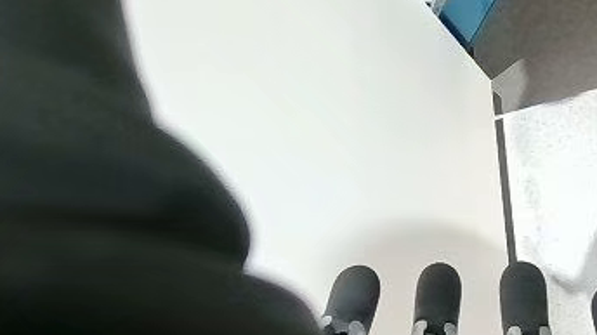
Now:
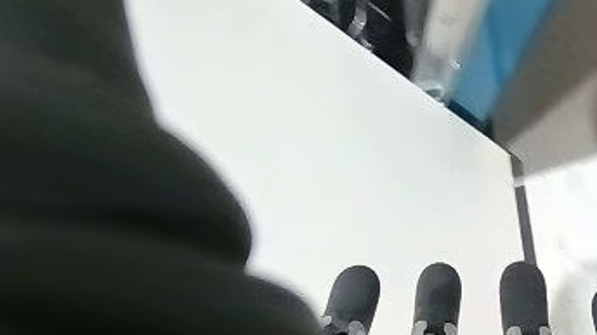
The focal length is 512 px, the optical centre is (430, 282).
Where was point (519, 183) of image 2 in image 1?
[499, 116]
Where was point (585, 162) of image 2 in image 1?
[562, 102]
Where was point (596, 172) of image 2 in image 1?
[572, 111]
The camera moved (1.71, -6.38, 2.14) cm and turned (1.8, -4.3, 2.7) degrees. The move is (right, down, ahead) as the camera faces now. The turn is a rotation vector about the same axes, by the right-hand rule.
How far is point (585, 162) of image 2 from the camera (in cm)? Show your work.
In image 1: (562, 102)
Lens distortion: small
Without the rotation = (562, 102) rotated by (-1.8, 4.3, -2.7) degrees = (594, 109)
Disparity in y = 109 - 162 = -53 px
Pixels from centre = 109 - 282 = -173 px
Depth = (focal length × move down - pixels from centre × move ahead) / disparity = (512 × (-6.38) - (-173) × 2.14) / (-53) = (-3266.56 - (-370.22)) / (-53) = -2896.34 / (-53) = 54.6 cm
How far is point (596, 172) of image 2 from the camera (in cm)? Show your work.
In image 1: (572, 111)
Lens distortion: small
Without the rotation = (572, 111) rotated by (-1.8, 4.3, -2.7) degrees = (605, 117)
Disparity in y = 117 - 172 = -55 px
Pixels from centre = 117 - 282 = -165 px
Depth = (focal length × move down - pixels from centre × move ahead) / disparity = (512 × (-6.38) - (-165) × 2.14) / (-55) = (-3266.56 - (-353.1)) / (-55) = -2913.46 / (-55) = 53.0 cm
